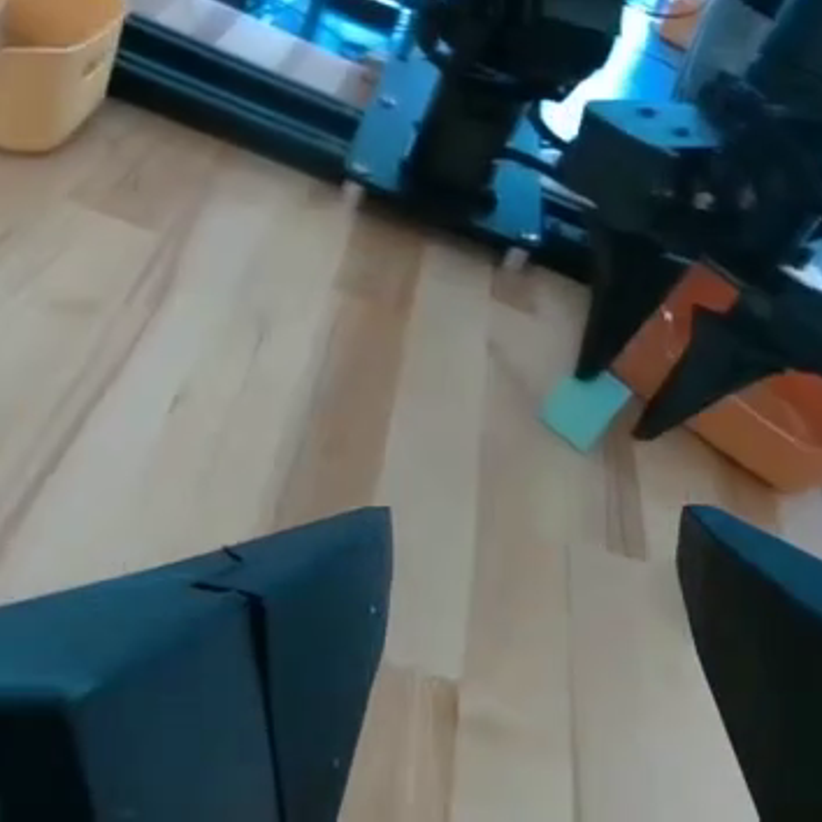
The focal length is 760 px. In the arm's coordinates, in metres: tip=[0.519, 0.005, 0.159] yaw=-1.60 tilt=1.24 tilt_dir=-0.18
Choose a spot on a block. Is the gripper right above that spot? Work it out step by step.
Block: at (586, 402)
Going straight down, the gripper lands: below the image
Error right in the image ≈ 0.107 m
Error up in the image ≈ 0.220 m
Image right, in the arm's axes = (cos(yaw), sin(yaw)) = (cos(-1.60), sin(-1.60)) = (-0.029, -1.000)
Image up, in the arm's axes = (-sin(yaw), cos(yaw)) = (1.000, -0.029)
Move = error right × image right + error up × image up = 0.107 × (-0.029, -1.000) + 0.220 × (1.000, -0.029) = (0.217, -0.113) m
Goal = tip + move = (0.519, 0.005) + (0.217, -0.113) = (0.736, -0.108) m
Distance to move = √(0.217² + (-0.113)²) = 0.245 m
Lined up (within 0.02 m)? 0.245 ≥ 0.02, so no
